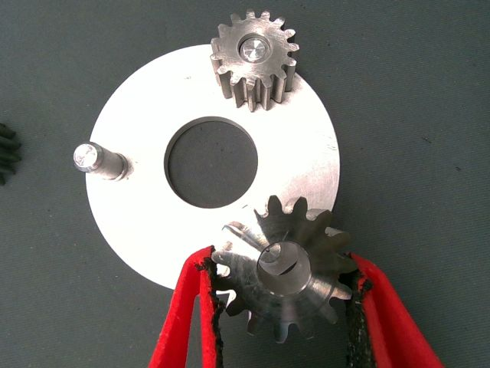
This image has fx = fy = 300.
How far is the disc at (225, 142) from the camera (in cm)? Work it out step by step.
Actual size ≈ 13.3 cm
Opposite edges: (92, 209), (317, 97)
Size in the image = √((317 - 92)² + (209 - 97)²) = 251 px
Depth = focal length · actual size / size in the image = 300 · 13.3 / 251 = 15.9 cm
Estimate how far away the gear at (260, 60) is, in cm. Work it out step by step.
Actual size ≈ 3.8 cm
Opposite edges: (213, 52), (295, 67)
Size in the image = √((295 - 213)² + (67 - 52)²) = 83 px
Depth = focal length · actual size / size in the image = 300 · 3.8 / 83 = 13.7 cm
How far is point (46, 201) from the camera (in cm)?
16.2
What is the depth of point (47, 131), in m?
0.168
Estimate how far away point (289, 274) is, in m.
0.084
